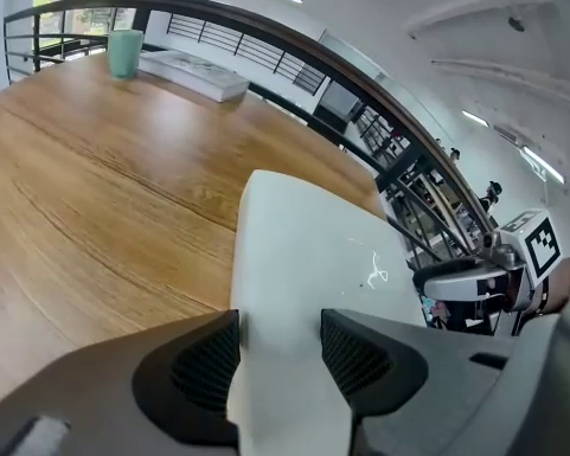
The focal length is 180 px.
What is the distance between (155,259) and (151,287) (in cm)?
2.5

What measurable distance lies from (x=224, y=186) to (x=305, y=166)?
19.9cm

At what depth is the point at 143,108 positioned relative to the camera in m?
0.223

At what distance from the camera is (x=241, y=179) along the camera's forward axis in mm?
247

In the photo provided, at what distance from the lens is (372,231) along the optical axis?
0.592ft

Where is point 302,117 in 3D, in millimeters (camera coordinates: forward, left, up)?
(608, -68, 417)

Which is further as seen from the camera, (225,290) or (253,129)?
(253,129)

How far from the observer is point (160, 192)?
0.564 feet

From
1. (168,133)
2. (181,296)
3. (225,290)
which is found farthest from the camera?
(168,133)

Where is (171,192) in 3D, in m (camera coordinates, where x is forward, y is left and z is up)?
(0.179, 0.128, 0.040)

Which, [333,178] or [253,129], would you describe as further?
[333,178]

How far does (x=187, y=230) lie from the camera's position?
6.62 inches

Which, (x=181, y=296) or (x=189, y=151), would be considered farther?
(x=189, y=151)

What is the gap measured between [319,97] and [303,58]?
5744mm

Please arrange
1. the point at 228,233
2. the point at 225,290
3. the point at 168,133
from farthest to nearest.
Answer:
the point at 168,133 → the point at 228,233 → the point at 225,290

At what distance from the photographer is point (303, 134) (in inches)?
18.16

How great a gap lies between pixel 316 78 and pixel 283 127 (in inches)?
249.38

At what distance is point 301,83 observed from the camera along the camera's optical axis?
4924 millimetres

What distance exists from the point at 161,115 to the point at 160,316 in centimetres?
30.7

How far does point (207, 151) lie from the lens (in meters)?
0.244

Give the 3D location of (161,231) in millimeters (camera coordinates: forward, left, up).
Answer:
(153, 119, -4)

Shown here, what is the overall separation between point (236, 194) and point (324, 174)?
23.2 centimetres

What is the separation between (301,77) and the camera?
477.7 centimetres
